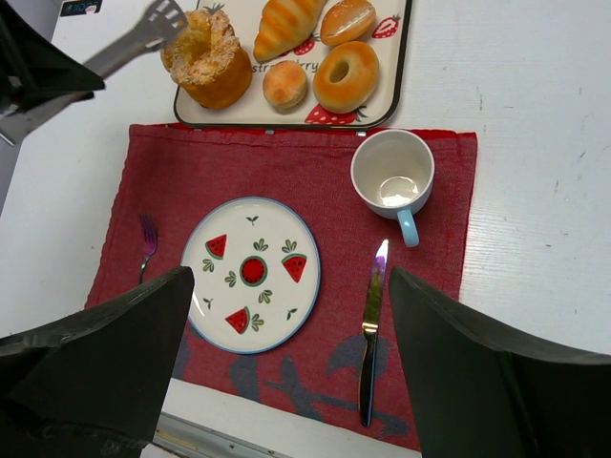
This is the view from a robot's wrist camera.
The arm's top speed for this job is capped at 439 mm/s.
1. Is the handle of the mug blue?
Yes, light blue
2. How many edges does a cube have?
A cube has 12 edges.
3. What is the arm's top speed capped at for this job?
The arm's top speed is capped at 439 mm/s.
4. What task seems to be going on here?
Setting a table or serving food
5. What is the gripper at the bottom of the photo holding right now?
Nothing that can be seen
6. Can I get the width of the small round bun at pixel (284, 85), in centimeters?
A grasp on the small round bun at pixel (284, 85) requires a jaw opening of about 6.5 centimetres.
